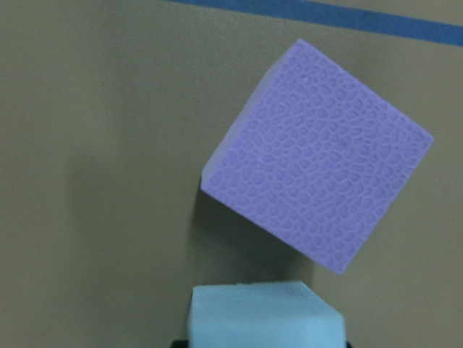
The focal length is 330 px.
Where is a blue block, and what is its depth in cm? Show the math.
Position in the image: (282, 315)
Opposite edges: (189, 314), (341, 314)
Size in the image = 341 - 189 = 152 px
Actual size ≈ 5.8 cm
Distance = focal length · actual size / size in the image = 330 · 5.8 / 152 = 12.6 cm
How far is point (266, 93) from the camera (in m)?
0.112
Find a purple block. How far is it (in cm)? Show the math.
Position in the image: (317, 155)
Opposite edges: (267, 231), (364, 85)
Size in the image = √((364 - 267)² + (231 - 85)²) = 175 px
Actual size ≈ 6.0 cm
Distance = focal length · actual size / size in the image = 330 · 6.0 / 175 = 11.3 cm
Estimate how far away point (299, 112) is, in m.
0.113
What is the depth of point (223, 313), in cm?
13.1
